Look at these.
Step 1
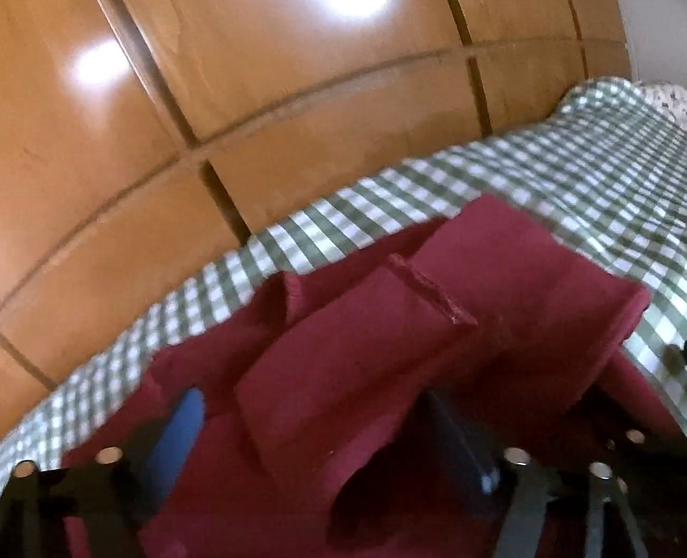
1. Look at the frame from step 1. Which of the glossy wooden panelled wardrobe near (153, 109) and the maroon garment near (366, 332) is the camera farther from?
My answer is the glossy wooden panelled wardrobe.
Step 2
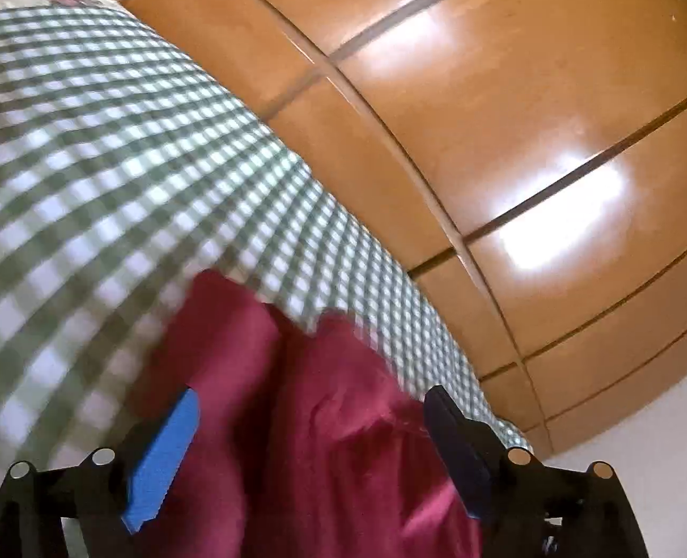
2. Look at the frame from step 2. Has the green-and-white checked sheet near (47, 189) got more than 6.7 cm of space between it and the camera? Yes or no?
Yes
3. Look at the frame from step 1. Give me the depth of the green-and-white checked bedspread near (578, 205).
Estimated at 25.7 cm.
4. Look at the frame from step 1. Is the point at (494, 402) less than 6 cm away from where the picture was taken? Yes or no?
No
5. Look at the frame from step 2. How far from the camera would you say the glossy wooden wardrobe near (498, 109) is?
Close to 44.5 cm.
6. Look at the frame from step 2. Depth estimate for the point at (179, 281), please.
That's 18.1 cm.
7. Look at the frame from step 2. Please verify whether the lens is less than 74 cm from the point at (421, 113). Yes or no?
Yes
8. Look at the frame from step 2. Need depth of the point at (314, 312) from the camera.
29.6 cm or so.
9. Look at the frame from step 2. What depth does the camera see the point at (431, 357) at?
The camera is 52.0 cm from the point at (431, 357).
